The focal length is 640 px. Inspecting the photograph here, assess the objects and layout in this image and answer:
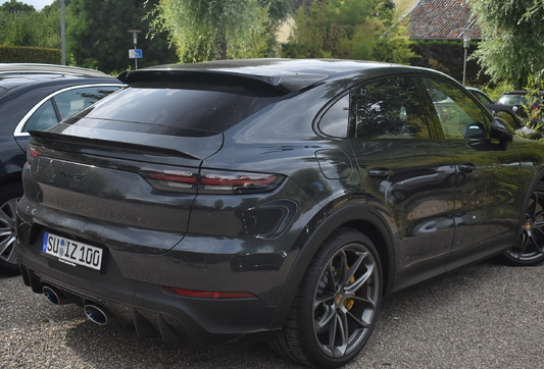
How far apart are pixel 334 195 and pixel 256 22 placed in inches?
1032

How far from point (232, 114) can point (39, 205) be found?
3.90ft

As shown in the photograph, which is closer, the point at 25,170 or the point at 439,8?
the point at 25,170

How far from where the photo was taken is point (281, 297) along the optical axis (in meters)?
3.09

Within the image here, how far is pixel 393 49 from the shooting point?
38.8m

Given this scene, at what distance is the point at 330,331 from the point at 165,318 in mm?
956

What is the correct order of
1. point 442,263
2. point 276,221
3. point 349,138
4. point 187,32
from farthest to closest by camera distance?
point 187,32 → point 442,263 → point 349,138 → point 276,221

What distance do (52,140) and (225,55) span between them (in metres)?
25.9

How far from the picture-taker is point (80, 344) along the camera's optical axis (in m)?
3.75

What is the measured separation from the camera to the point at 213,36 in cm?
2707

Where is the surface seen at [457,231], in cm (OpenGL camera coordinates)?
(125, -32, -427)

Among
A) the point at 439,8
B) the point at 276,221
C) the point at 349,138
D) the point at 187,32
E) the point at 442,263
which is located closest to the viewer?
the point at 276,221

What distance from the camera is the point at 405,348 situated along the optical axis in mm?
3809

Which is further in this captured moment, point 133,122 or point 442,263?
point 442,263

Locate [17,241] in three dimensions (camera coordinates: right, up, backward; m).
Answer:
(-1.44, -0.32, -3.66)

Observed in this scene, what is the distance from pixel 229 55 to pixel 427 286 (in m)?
25.4

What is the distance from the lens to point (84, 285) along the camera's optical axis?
126 inches

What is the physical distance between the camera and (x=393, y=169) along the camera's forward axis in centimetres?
369

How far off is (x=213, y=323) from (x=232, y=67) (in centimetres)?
146

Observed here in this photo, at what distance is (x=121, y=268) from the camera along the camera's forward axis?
3.05 meters

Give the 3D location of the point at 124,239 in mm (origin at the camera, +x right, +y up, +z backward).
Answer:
(-697, -257, -3031)

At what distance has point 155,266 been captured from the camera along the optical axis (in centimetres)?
295
